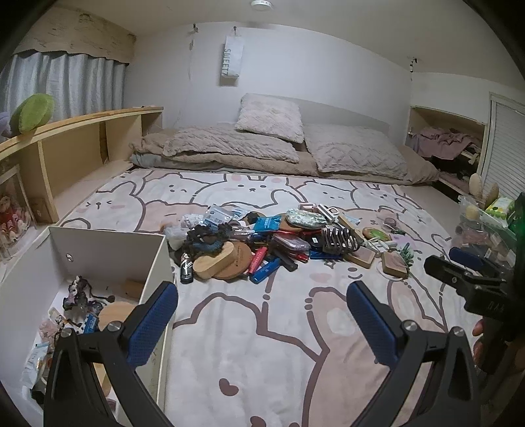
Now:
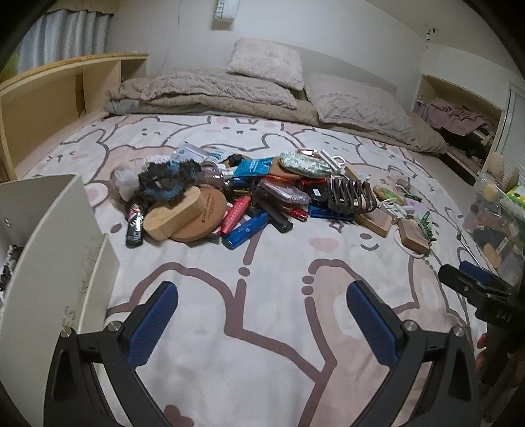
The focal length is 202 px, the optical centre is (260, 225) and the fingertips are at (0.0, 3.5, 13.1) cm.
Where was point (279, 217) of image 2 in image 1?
[288, 260]
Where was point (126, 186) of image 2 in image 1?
[175, 239]
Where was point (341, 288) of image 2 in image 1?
[333, 305]
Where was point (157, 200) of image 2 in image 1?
[201, 251]
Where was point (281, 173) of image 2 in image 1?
[288, 227]
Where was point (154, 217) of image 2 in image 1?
[201, 262]
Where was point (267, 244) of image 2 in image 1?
[280, 279]
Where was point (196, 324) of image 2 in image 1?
[238, 329]
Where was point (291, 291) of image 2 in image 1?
[298, 308]
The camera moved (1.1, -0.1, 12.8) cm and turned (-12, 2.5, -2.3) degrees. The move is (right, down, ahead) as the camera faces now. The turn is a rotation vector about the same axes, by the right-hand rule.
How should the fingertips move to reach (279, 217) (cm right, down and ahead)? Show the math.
Match in image 1: (288, 260)
Lens distortion: small
Without the rotation = (288, 260) rotated by (12, -2.5, 2.3) degrees = (278, 218)
Disparity in x = 278 - 279 = -1 px, too small to triangulate
Depth by eye ≈ 29.6 cm
Right of the camera = (x - centre x) * depth / focal length = (279 - 260) * 29.6 / 202 = 2.8 cm
Down from the camera = (y - centre y) * depth / focal length = (217 - 225) * 29.6 / 202 = -1.2 cm
From the fingertips = (right, down, depth) - fingertips = (2.8, -1.2, 29.6) - (0.0, 3.5, 13.1) = (2.8, -4.7, 16.5) cm
If I closed now, would that point be between the fingertips? no
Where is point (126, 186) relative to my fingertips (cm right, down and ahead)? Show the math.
Match in image 1: (175, 239)
Lens distortion: too large to triangulate
Depth by eye ≈ 24.6 cm
Right of the camera ≈ -19.8 cm
Down from the camera ≈ -5.7 cm
From the fingertips = (right, down, depth) - fingertips = (-19.8, -5.7, 24.6) - (0.0, 3.5, 13.1) = (-19.8, -9.2, 11.5) cm
If I closed now, would that point be between the fingertips? no
